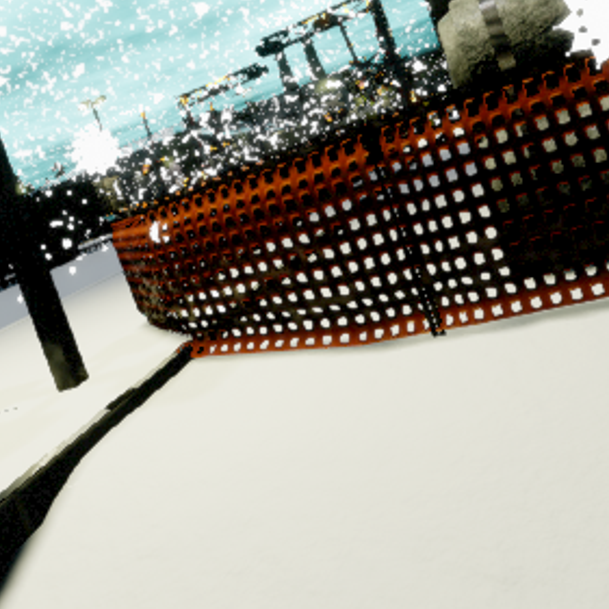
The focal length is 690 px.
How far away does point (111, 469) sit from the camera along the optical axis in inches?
145

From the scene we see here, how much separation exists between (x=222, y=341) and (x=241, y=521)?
7.68 ft

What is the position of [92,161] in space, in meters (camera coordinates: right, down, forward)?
(-0.62, -0.42, 1.91)

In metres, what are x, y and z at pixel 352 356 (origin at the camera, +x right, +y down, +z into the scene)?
(0.23, 0.27, 4.14)

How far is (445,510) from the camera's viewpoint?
2418mm

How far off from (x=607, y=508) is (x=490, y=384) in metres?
1.05

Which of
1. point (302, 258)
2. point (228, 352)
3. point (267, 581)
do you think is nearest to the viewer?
point (267, 581)

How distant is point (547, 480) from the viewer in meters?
2.39

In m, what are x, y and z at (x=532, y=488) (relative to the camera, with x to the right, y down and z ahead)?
(0.67, 0.54, 2.38)

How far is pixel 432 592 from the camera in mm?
2177

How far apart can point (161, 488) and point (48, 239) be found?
30.3 m

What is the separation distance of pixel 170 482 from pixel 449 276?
1791 millimetres

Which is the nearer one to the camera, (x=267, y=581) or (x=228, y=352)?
(x=267, y=581)

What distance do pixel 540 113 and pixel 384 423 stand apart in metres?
1.68

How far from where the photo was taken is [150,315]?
6061 millimetres

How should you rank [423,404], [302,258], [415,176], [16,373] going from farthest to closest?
[16,373] > [302,258] > [415,176] > [423,404]

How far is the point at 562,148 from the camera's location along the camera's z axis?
3534 millimetres

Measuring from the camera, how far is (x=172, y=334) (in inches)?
221

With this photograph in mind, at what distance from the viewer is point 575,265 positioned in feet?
12.3

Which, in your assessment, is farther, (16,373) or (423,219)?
(16,373)

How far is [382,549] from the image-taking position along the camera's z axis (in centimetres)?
236

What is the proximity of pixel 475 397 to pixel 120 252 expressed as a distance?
3912mm
